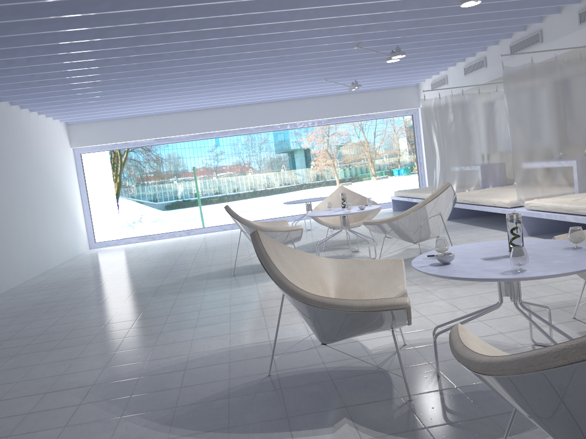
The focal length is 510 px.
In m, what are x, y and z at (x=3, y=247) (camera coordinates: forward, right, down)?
(6.43, -3.66, 0.36)

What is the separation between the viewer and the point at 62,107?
798 centimetres

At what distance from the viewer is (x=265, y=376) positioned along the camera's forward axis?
2.61m

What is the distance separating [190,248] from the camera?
823 cm

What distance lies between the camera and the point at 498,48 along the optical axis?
731 centimetres

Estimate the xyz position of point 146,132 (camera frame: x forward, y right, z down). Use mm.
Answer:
(9879, -2858, -1688)

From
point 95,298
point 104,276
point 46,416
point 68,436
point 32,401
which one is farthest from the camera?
point 104,276

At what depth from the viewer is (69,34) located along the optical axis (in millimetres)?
4645

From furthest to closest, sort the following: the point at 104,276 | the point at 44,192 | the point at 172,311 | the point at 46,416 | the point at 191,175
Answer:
the point at 191,175
the point at 44,192
the point at 104,276
the point at 172,311
the point at 46,416

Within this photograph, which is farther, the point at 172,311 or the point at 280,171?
the point at 280,171

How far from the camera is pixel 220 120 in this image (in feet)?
32.9

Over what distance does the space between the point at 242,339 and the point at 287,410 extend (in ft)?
3.54

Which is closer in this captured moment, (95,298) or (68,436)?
(68,436)

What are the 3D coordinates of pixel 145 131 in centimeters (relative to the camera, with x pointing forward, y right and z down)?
(988, -287, -171)

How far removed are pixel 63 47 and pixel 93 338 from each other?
2.96 metres

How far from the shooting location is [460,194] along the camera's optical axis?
23.5 ft

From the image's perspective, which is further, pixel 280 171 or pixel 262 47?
pixel 280 171

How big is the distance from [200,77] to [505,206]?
440 centimetres

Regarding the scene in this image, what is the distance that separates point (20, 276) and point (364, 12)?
548cm

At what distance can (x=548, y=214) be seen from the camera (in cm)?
499

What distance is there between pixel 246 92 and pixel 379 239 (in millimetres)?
3932

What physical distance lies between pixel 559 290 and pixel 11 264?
20.6ft

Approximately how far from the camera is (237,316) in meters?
3.80
